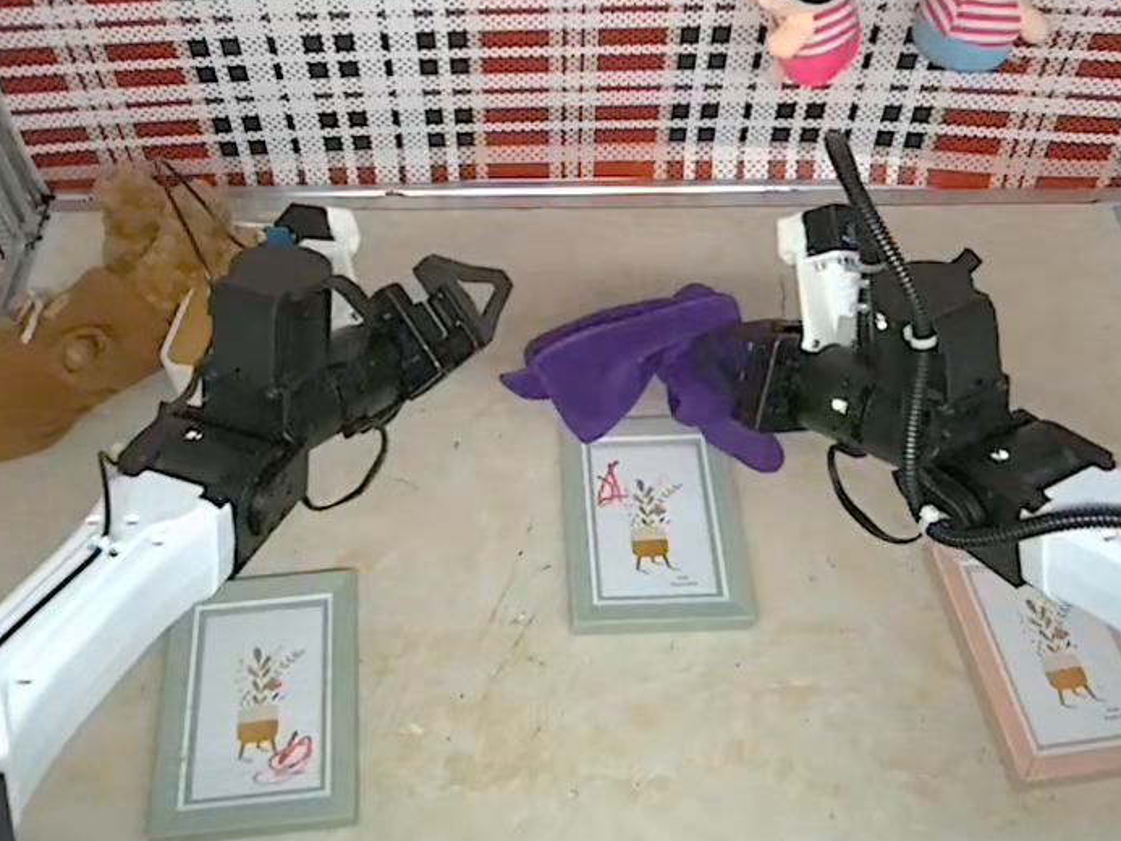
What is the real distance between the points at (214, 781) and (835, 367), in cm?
52.9
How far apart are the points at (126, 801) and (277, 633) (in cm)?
15.5
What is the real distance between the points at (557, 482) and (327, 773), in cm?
30.2
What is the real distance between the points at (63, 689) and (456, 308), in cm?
32.5
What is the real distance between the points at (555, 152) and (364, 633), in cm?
56.1
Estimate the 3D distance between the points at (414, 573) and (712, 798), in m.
0.289
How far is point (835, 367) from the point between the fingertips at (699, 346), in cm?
12.8
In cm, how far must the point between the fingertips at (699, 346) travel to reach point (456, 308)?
19.5
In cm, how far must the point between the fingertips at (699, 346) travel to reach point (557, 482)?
24.3
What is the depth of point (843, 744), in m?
0.878
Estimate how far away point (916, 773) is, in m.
0.867
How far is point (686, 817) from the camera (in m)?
0.860
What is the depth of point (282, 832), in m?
0.845
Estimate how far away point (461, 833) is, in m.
0.838
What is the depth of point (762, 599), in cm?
94.6
